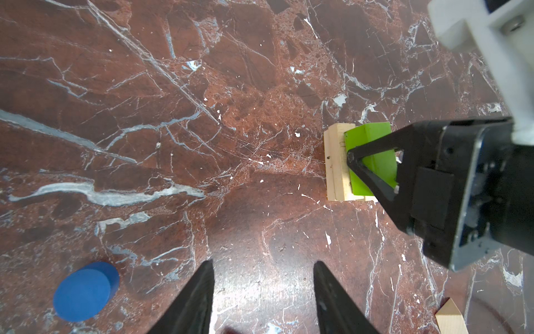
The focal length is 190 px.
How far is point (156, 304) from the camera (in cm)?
15.0
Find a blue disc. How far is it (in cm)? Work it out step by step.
Pixel: (84, 292)
Edge pixels: (76, 271), (98, 312)
Size in pixels = √((98 − 76)² + (312 − 271)²) = 47 px
Real size ≈ 3.0 cm
Distance from the camera = focal length × real size / size in pixels = 190 × 3.0 / 47 = 12.1 cm
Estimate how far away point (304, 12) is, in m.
0.23
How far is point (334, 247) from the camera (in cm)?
21.0
